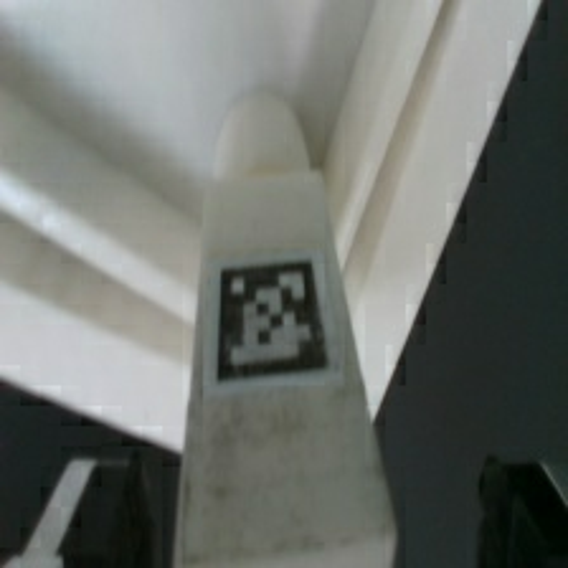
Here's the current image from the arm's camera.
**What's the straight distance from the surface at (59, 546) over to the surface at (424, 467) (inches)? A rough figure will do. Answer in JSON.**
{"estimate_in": 7}

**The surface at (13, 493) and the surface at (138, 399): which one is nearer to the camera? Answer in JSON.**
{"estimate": "surface at (138, 399)"}

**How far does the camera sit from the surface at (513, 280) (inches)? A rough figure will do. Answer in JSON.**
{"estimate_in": 7}

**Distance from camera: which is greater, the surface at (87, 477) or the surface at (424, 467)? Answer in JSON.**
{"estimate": "surface at (424, 467)"}

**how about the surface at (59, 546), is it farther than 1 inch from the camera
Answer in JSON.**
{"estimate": true}

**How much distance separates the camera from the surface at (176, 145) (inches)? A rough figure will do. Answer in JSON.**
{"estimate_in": 6}

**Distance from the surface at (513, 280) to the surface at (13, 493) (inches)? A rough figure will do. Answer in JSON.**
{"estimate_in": 9}

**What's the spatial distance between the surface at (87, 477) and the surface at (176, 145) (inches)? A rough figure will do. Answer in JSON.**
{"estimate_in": 3}

